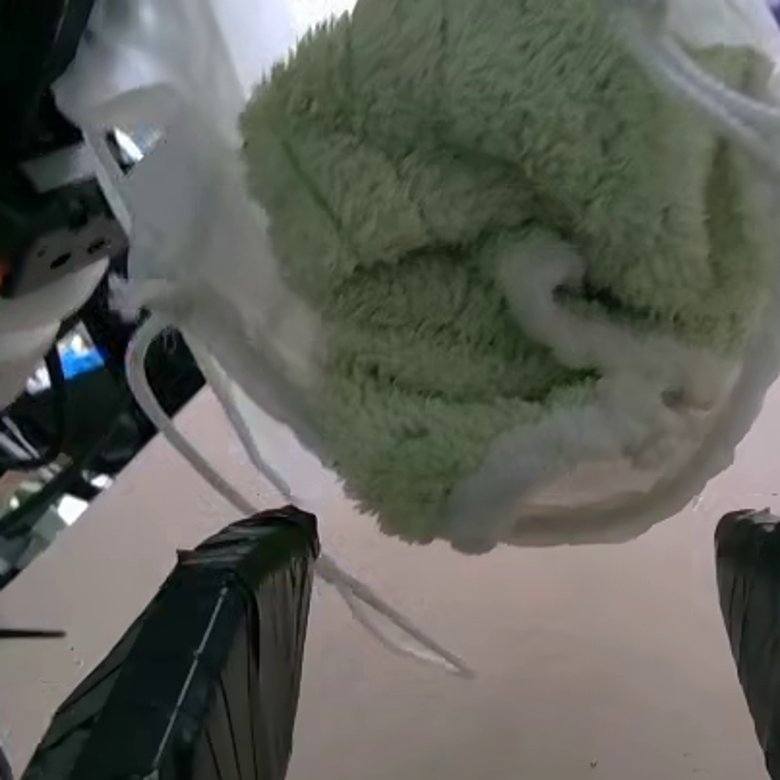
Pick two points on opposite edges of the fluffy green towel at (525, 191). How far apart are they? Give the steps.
Physical span ≈ 4.9 cm
Opposite edges: (321, 315), (676, 101)
Span in pixels = √((676 − 321)² + (315 − 101)²) = 415 px
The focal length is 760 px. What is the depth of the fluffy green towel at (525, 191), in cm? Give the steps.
Depth = focal length × physical span ÷ span in pixels = 760 × 4.9 ÷ 415 = 9.0 cm
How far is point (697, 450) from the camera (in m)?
0.10
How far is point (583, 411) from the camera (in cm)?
9.2
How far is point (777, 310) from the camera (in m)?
0.09
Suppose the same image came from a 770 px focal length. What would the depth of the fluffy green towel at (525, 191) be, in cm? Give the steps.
Depth = focal length × physical span ÷ span in pixels = 770 × 4.9 ÷ 415 = 9.1 cm
